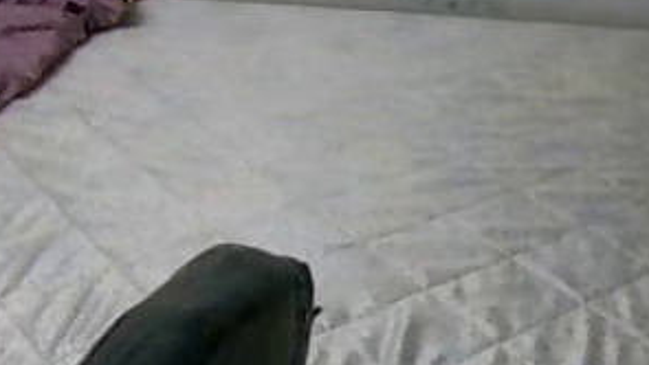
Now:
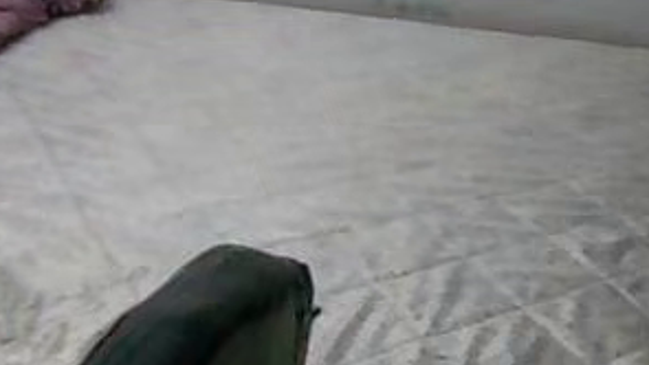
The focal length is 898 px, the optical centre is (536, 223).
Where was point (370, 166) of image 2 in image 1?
[511, 176]
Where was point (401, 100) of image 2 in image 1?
[503, 103]
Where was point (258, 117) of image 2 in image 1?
[368, 131]
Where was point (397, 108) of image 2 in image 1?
[503, 113]
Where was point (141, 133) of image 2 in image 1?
[254, 156]
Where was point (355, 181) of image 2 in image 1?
[505, 194]
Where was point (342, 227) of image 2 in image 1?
[518, 244]
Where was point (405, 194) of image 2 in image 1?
[563, 204]
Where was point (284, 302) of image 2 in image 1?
on the gripper
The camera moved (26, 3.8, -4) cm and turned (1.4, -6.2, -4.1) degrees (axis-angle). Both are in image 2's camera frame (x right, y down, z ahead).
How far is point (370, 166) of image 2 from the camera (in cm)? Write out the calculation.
Same point in image 1: (511, 176)
Lens distortion: small
Without the rotation = (511, 176) rotated by (-1.4, 6.2, 4.1) degrees = (611, 200)
Shift in x = 611 − 370 = 241 px
Pixels from centre = 611 − 536 = 75 px
Depth = (focal length × move right − pixels from centre × move ahead) / shift = (898 × 26 − 75 × (-4)) / 241 = (23348 − (-300)) / 241 = 23648 / 241 = 98.1 cm
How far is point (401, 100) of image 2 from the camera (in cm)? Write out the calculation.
Same point in image 1: (503, 103)
Lens distortion: small
Without the rotation = (503, 103) rotated by (-1.4, 6.2, 4.1) degrees = (608, 126)
Shift in x = 608 − 401 = 207 px
Pixels from centre = 608 − 536 = 72 px
Depth = (focal length × move right − pixels from centre × move ahead) / shift = (898 × 26 − 72 × (-4)) / 207 = (23348 − (-288)) / 207 = 23636 / 207 = 114.2 cm
